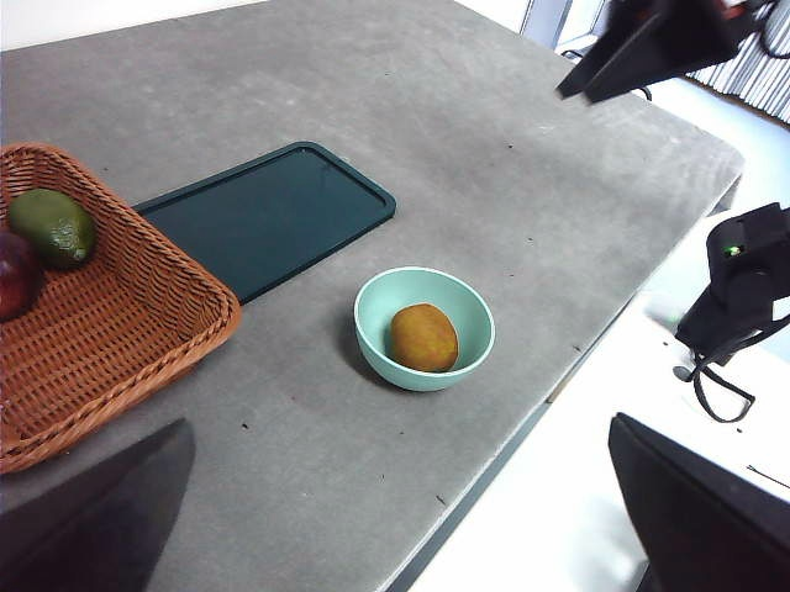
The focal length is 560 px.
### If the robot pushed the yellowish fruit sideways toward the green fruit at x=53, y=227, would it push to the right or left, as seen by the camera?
left

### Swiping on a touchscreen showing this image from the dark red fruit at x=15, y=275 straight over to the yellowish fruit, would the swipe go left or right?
right

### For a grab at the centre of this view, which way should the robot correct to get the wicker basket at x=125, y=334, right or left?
left

